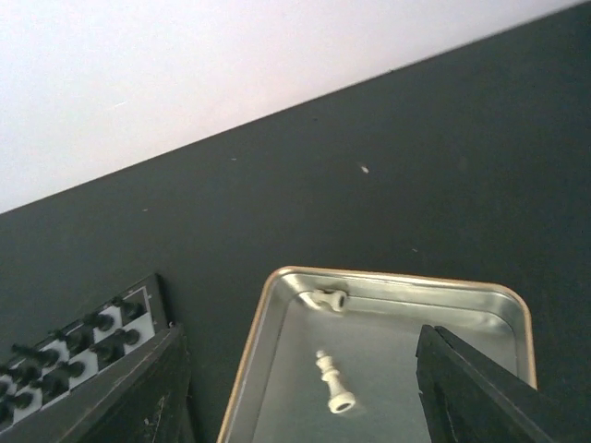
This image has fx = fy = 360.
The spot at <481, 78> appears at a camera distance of 41.2 cm.
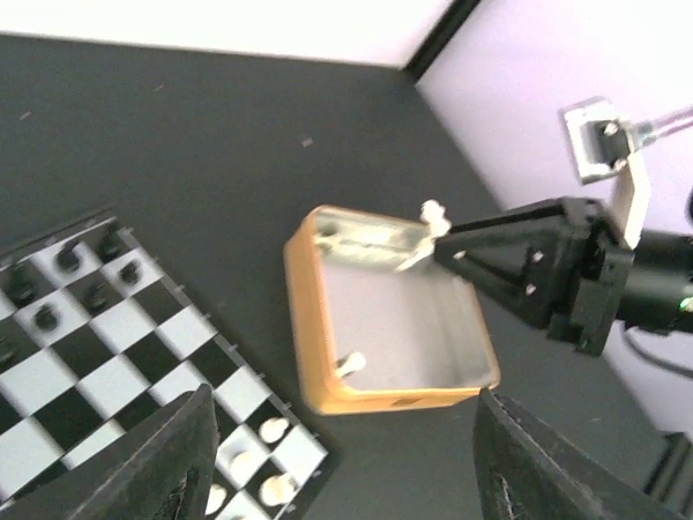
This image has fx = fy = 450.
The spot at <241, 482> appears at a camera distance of 31.2 cm.
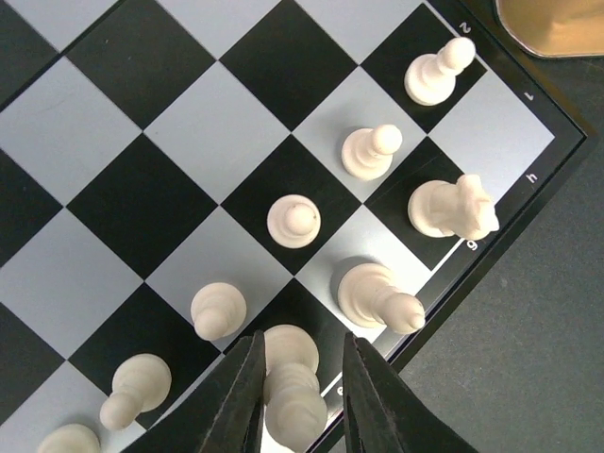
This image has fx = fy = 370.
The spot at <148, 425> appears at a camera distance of 10.9 cm.
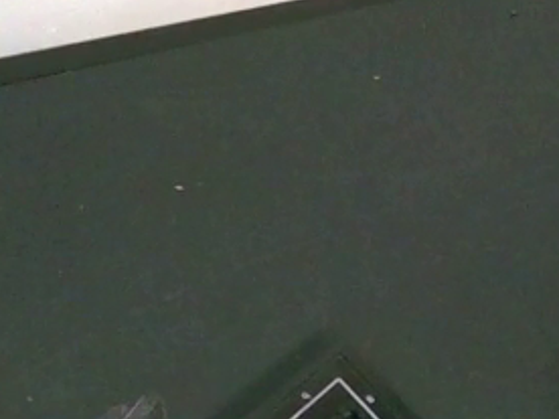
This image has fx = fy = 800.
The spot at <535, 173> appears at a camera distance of 44.0 cm.
